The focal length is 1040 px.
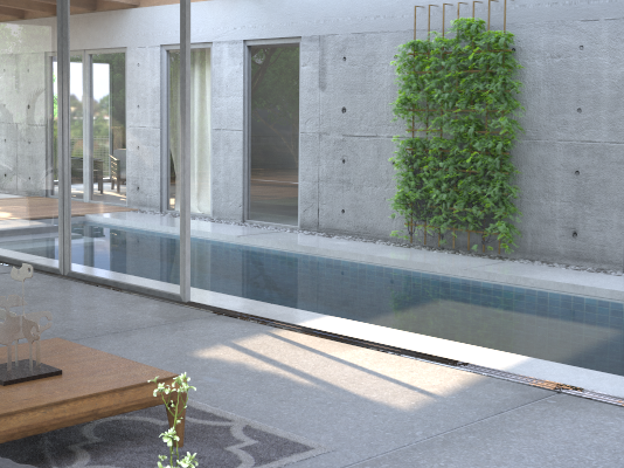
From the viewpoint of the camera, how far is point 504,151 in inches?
431

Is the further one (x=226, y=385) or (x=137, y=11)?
(x=137, y=11)

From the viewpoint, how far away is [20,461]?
4.63 metres

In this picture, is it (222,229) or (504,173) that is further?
(222,229)

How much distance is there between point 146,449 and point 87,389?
1.47ft

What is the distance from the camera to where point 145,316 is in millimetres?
7906

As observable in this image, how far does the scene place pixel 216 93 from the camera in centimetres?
1433

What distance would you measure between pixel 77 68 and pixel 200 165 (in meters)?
5.53

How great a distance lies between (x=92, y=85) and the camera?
9.18 metres

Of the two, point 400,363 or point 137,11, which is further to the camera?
point 137,11

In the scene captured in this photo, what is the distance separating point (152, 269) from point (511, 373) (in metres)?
3.57

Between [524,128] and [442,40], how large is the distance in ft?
4.43

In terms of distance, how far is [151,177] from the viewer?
28.4ft

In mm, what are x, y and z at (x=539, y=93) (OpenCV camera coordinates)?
(2354, -1461, 10718)

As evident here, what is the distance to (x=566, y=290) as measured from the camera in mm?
9567

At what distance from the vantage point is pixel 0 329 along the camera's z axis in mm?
4751

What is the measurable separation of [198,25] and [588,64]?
20.3 feet

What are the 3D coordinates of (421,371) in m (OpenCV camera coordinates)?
(0.66, 0.83, 6.37)

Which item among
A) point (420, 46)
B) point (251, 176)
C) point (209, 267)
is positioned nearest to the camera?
point (209, 267)

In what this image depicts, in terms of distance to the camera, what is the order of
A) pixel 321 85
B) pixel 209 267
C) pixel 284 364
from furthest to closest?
pixel 321 85
pixel 209 267
pixel 284 364

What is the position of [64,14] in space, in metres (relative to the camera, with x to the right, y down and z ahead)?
(-2.27, -2.01, 9.41)

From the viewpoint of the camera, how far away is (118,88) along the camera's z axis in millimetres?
8904

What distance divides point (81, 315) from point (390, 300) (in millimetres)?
2686
